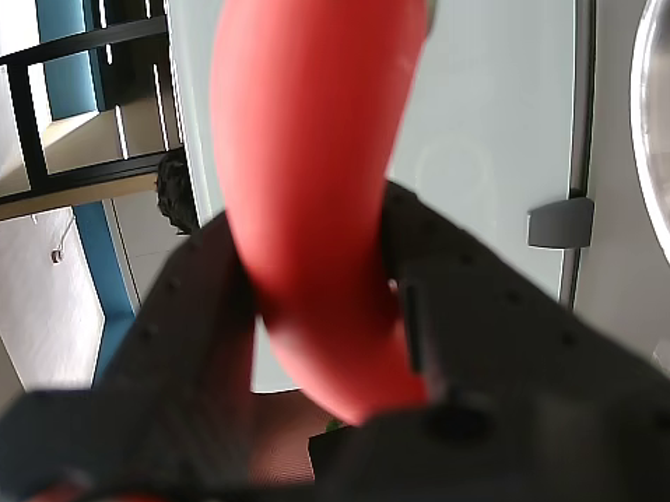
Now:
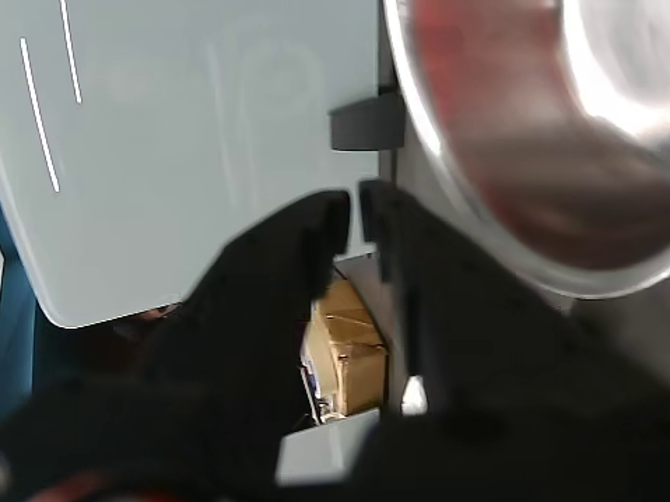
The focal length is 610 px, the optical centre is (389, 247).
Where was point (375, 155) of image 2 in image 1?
[562, 253]
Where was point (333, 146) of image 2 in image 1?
[530, 242]
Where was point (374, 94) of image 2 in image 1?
[566, 198]
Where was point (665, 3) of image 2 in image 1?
out of view
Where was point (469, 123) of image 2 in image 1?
out of view
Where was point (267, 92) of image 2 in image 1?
[478, 191]
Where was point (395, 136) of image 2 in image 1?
[582, 236]
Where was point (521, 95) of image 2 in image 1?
out of view
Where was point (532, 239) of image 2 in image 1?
out of view
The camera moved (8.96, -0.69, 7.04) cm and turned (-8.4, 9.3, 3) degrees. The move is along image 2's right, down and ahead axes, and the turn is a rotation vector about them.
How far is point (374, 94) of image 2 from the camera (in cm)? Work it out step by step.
Match in image 1: (566, 198)
Lens distortion: too large to triangulate
Estimated depth: about 53.0 cm
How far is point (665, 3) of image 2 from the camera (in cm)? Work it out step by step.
Match in image 1: out of view, so can't triangulate
Estimated depth: about 23.0 cm
